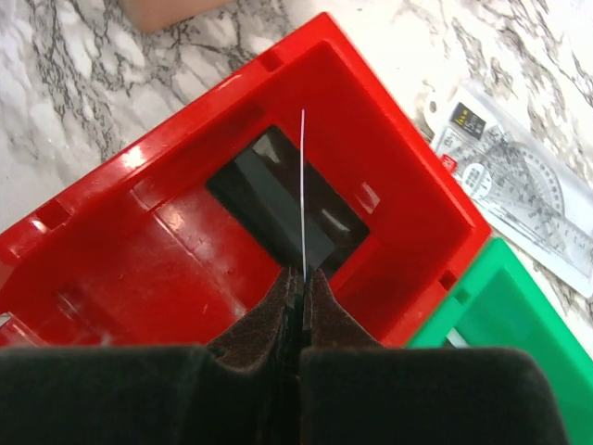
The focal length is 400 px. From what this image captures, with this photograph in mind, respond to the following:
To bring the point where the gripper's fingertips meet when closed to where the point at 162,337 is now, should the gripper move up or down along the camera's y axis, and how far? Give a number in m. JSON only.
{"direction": "down", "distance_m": 0.037}

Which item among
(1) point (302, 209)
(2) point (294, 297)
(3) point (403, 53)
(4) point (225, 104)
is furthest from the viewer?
(3) point (403, 53)

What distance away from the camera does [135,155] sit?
0.13 metres

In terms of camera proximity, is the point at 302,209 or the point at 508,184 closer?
the point at 302,209

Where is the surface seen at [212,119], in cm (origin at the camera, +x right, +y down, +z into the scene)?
(-2.9, -3.5, 14.0)

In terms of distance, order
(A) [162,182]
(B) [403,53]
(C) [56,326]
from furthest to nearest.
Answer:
(B) [403,53] > (A) [162,182] > (C) [56,326]

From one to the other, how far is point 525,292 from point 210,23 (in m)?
0.21

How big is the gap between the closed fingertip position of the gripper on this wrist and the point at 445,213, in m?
0.07

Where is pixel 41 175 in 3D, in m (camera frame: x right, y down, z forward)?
(-0.119, -0.022, 0.193)

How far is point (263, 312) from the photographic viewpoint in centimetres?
9.8

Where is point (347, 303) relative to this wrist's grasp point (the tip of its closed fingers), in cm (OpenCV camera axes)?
(2.3, 2.3, 6.1)

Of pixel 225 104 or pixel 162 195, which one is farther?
pixel 162 195

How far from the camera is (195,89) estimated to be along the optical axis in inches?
8.64

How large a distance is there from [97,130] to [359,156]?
12.9 centimetres

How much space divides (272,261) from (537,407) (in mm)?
193

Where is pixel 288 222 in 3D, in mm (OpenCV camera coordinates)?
(-4, 0, 223)

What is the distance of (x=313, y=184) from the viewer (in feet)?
0.75

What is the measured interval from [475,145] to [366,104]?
0.458ft

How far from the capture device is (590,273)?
288 millimetres

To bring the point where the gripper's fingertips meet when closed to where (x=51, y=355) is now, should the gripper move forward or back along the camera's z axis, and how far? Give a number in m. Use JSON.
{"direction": "back", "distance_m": 0.115}

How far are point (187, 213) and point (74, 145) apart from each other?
62mm

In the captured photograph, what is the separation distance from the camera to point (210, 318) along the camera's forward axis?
207 millimetres

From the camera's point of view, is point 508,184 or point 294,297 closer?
point 294,297

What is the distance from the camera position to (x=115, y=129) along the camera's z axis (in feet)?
0.67

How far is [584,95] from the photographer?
31.6 centimetres

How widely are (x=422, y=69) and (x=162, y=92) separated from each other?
16.8cm

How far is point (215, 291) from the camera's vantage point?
0.21 metres
